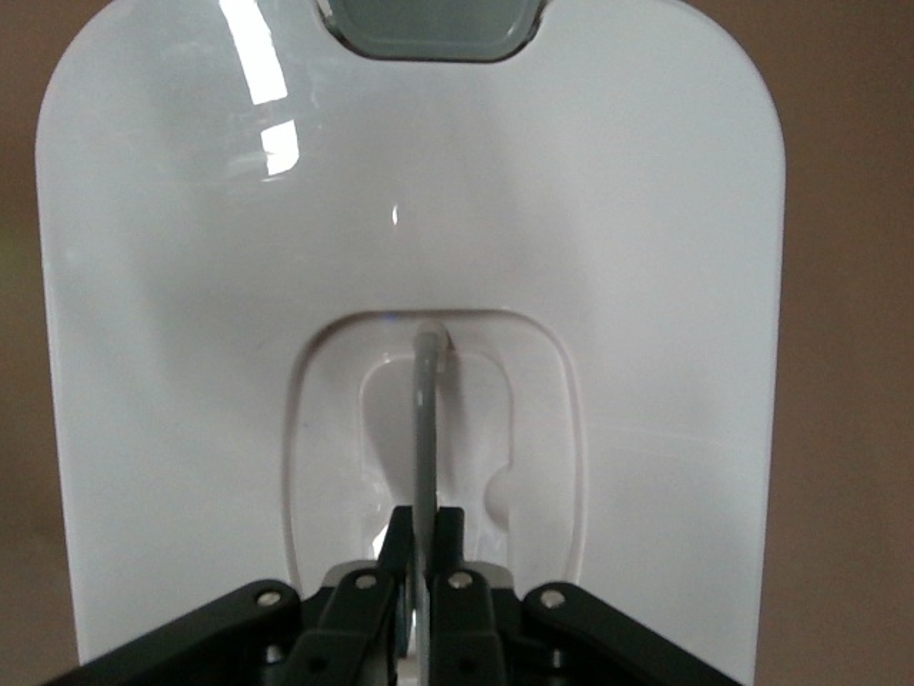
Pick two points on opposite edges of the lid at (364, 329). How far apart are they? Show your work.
True size ≈ 22.2 cm
Endpoints: (48, 317), (775, 345)
Apparent size = sqrt((775 - 48)^2 + (345 - 317)^2) = 728 px
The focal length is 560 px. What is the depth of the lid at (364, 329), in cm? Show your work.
Distance from the camera = focal length * true size / apparent size = 560 * 22.2 / 728 = 17.1 cm
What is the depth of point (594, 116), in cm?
16.3
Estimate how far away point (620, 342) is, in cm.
17.4
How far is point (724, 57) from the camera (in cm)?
16.3
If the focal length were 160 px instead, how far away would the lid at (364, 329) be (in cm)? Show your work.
Distance from the camera = focal length * true size / apparent size = 160 * 22.2 / 728 = 4.9 cm
